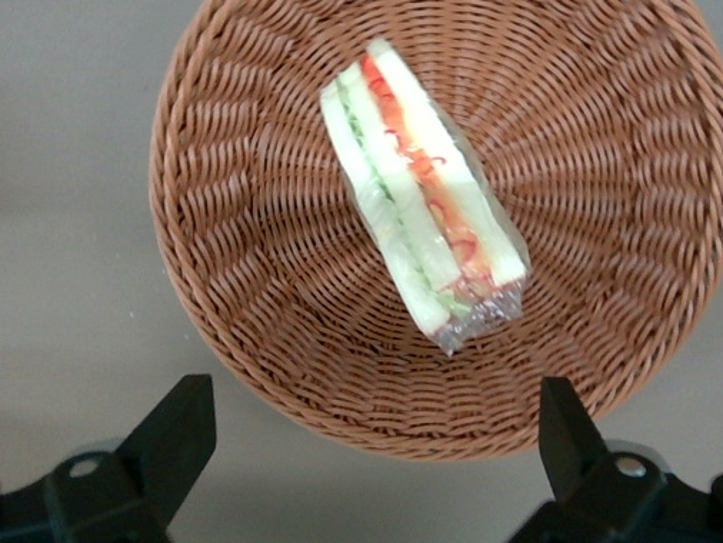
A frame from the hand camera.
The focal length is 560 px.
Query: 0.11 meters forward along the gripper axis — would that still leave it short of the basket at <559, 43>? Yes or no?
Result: Yes
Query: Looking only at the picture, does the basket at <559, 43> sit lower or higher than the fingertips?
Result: Higher
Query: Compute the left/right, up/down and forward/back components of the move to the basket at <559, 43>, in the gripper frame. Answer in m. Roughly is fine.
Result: 0.09 meters right, then 0.12 meters up, then 0.16 meters forward
